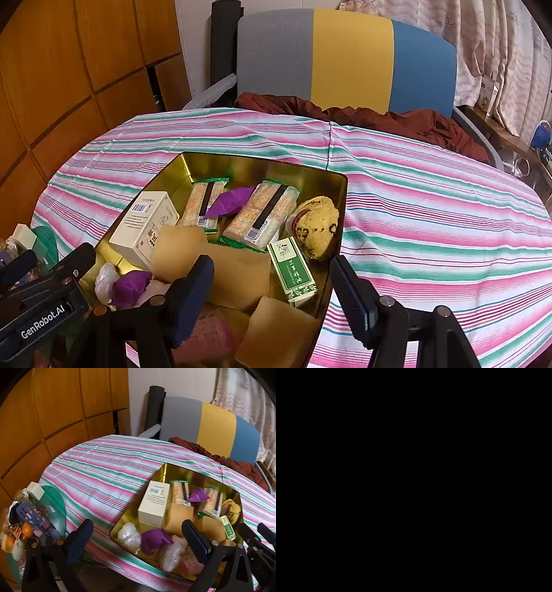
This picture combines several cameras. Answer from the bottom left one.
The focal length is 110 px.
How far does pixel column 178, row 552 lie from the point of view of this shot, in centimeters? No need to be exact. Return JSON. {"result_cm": 15}
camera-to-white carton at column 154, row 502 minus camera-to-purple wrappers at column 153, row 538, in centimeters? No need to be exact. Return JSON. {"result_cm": 4}
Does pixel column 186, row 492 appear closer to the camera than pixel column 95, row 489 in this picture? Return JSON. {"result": true}
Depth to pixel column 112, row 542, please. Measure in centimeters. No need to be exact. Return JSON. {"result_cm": 21}
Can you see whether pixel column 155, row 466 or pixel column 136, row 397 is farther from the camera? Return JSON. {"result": "pixel column 136, row 397"}
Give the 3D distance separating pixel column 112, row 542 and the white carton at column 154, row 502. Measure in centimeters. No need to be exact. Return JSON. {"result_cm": 13}
